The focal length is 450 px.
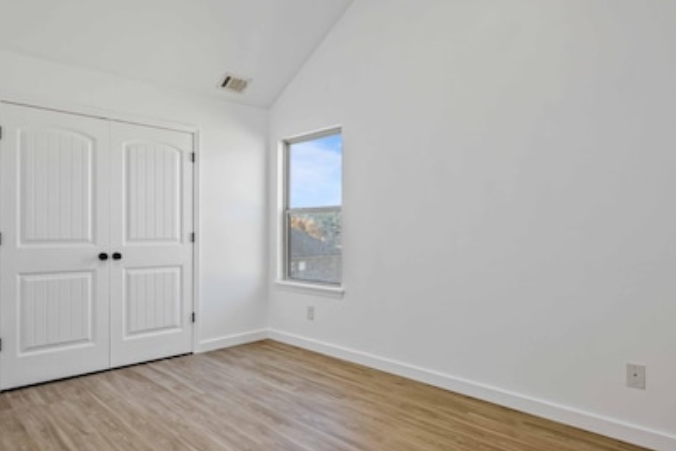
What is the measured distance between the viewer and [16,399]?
2.74m

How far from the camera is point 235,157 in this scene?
169 inches

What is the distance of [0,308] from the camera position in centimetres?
283

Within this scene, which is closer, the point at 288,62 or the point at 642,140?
the point at 642,140

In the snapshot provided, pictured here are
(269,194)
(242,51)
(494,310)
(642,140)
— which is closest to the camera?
(642,140)

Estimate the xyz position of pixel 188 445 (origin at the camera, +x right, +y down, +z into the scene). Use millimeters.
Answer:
(-780, 1136, 2247)

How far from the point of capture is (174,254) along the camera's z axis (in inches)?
151

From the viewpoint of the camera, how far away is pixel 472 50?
3.17 m

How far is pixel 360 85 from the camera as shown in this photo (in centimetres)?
380

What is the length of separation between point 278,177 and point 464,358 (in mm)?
2426

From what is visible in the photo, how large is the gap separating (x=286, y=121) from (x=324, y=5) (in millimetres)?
1078

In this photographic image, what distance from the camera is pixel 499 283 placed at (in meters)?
3.02

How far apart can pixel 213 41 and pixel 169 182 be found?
3.99ft

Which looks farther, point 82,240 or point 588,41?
point 82,240

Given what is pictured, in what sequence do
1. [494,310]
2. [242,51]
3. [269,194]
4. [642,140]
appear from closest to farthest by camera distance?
[642,140] < [494,310] < [242,51] < [269,194]

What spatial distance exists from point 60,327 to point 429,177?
9.54ft

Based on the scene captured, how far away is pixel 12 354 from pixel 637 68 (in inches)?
164

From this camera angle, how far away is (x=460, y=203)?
3.20m

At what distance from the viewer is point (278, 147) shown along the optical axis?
14.9 ft

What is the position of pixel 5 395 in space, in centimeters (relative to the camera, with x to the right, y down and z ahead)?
(-222, 114, 279)

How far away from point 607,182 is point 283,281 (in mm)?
2799

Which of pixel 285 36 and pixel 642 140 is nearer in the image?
pixel 642 140

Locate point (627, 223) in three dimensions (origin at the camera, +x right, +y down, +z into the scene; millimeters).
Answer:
(1510, -4, 2583)
